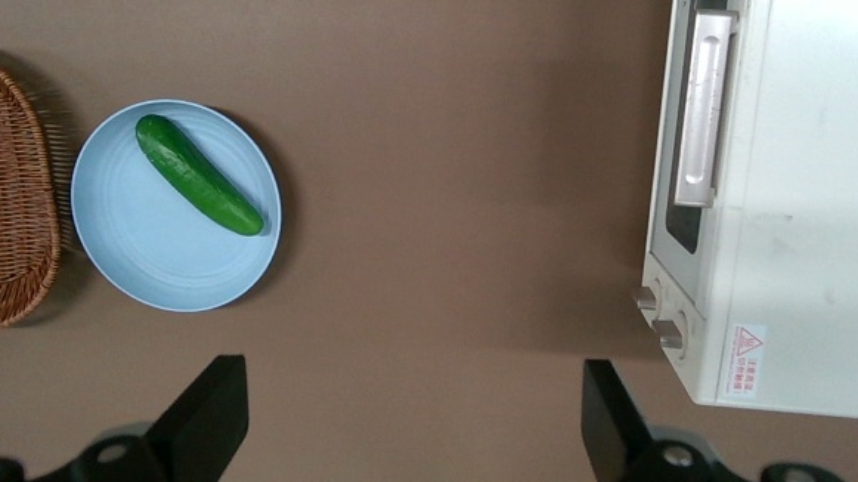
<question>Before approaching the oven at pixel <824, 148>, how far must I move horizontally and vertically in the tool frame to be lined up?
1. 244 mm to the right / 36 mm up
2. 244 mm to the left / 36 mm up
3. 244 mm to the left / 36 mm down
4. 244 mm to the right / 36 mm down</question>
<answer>1. 244 mm to the right / 36 mm up</answer>
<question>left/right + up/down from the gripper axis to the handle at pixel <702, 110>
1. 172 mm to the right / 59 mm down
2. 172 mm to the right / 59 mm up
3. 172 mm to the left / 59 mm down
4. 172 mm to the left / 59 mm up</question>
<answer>2. 172 mm to the right / 59 mm up</answer>
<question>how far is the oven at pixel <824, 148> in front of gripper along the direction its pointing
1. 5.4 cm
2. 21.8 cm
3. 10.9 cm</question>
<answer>2. 21.8 cm</answer>
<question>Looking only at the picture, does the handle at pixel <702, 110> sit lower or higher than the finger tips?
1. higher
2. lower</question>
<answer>1. higher</answer>
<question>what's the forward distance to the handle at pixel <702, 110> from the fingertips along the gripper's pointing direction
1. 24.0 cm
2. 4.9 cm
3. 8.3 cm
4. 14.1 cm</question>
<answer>1. 24.0 cm</answer>
